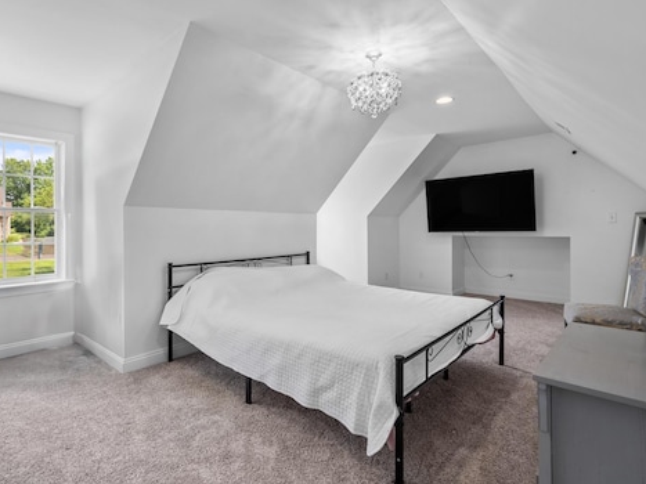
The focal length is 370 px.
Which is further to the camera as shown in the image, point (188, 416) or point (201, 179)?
point (201, 179)

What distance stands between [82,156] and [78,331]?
1836 millimetres

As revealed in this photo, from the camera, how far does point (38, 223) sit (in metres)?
3.54

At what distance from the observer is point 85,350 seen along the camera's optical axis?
356 centimetres

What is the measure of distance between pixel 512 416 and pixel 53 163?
4597 mm

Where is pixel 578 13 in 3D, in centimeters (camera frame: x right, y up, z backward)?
(86, 78, -130)

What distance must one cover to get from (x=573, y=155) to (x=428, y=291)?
2804mm

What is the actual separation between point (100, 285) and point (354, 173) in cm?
394

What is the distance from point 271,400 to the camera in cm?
267

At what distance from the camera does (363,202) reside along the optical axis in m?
5.91

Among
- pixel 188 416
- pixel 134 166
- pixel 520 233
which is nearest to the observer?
pixel 188 416

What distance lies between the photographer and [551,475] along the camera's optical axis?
1.27m

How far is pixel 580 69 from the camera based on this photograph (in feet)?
5.91

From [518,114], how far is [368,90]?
8.47 ft

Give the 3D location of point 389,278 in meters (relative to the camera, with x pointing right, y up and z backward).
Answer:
(1.11, -0.61, -6.46)

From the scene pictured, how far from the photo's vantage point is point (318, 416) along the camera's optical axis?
245 centimetres

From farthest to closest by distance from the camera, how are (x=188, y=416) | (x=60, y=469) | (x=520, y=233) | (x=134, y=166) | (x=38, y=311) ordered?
(x=520, y=233) > (x=38, y=311) > (x=134, y=166) > (x=188, y=416) > (x=60, y=469)

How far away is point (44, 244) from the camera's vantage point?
361cm

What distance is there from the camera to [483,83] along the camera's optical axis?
3395mm

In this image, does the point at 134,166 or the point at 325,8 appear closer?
the point at 325,8

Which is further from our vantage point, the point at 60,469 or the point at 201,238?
the point at 201,238

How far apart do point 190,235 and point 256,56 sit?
1.79 m

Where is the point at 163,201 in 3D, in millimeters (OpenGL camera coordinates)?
(-1478, 383, -3301)
